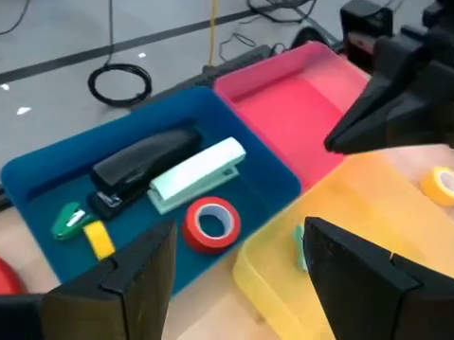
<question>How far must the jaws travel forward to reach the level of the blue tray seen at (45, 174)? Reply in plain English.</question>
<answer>The forward offset of the blue tray seen at (45, 174) from the gripper's fingertips along the gripper's pointing direction is 19.8 centimetres.</answer>
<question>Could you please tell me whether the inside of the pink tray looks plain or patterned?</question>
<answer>Plain, with no pattern</answer>
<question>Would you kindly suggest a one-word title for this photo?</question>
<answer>Stationery</answer>
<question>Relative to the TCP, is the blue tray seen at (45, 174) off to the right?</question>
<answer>no</answer>
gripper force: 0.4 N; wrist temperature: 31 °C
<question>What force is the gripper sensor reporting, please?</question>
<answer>The gripper force is 0.4 N.</answer>
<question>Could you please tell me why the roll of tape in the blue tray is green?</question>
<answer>It's red, not green</answer>
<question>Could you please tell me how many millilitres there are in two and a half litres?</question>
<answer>2,500 millilitres</answer>
